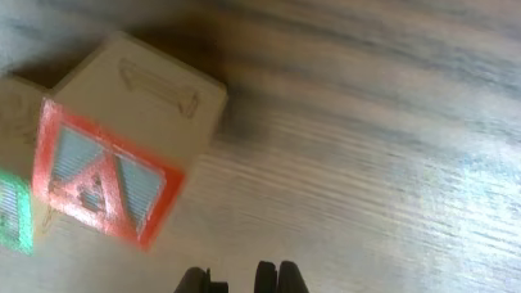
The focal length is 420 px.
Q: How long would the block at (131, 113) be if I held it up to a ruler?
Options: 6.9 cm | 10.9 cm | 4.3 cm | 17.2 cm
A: 4.3 cm
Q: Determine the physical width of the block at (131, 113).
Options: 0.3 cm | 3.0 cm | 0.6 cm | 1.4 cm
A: 3.0 cm
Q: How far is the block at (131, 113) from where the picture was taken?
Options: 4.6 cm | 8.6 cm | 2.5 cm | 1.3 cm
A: 8.6 cm
